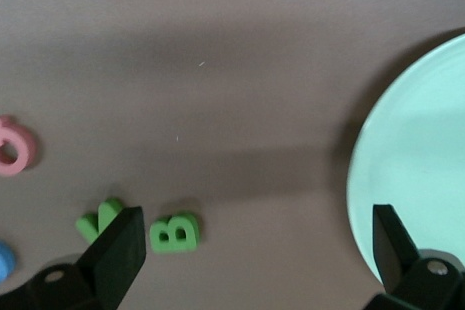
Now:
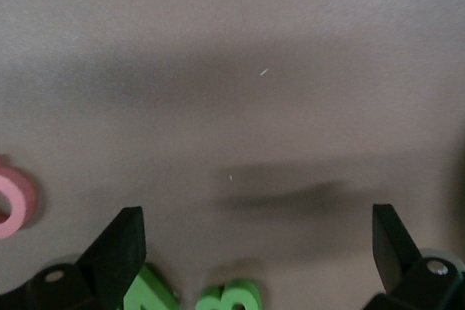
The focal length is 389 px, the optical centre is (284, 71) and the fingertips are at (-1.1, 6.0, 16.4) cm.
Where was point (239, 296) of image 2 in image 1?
[181, 223]
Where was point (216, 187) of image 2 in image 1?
[167, 145]
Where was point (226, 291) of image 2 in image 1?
[172, 219]
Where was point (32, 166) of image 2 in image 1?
[33, 124]
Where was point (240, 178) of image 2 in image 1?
[184, 139]
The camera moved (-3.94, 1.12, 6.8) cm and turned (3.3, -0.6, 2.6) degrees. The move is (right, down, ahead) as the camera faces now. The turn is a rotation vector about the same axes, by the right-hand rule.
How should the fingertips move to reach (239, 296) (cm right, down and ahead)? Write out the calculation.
In image 1: (181, 223)
Lens distortion: small
Without the rotation = (181, 223) rotated by (-3.3, 0.6, -2.6) degrees = (190, 254)
Shift in x = 190 - 239 = -49 px
Pixels from centre = 190 - 284 = -94 px
Depth = (focal length · move right - pixels from centre · move ahead) / shift = (389 · (-3.94) - (-94) · 6.8) / (-49) = (-1532.66 - (-639.2)) / (-49) = -893.46 / (-49) = 18.2 cm
Right of the camera ≈ -2.1 cm
Down from the camera ≈ 10.7 cm
Offset = (right, down, depth) - fingertips = (-2.1, 10.7, 18.2) - (-1.1, 6.0, 16.4) = (-1.0, 4.7, 1.8) cm
Between the fingers? no
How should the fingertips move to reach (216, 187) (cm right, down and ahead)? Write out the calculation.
In image 1: (167, 145)
Lens distortion: small
Without the rotation = (167, 145) rotated by (-3.3, 0.6, -2.6) degrees = (174, 173)
Shift in x = 174 - 216 = -42 px
Pixels from centre = 174 - 284 = -110 px
Depth = (focal length · move right - pixels from centre · move ahead) / shift = (389 · (-3.94) - (-110) · 6.8) / (-42) = (-1532.66 - (-748)) / (-42) = -784.66 / (-42) = 18.7 cm
Right of the camera = (x - centre x) · depth / focal length = (216 - 284) · 18.7 / 389 = -3.3 cm
Down from the camera = (y - centre y) · depth / focal length = (187 - 71) · 18.7 / 389 = 5.6 cm
Offset = (right, down, depth) - fingertips = (-3.3, 5.6, 18.7) - (-1.1, 6.0, 16.4) = (-2.2, -0.4, 2.3) cm
Between the fingers? no
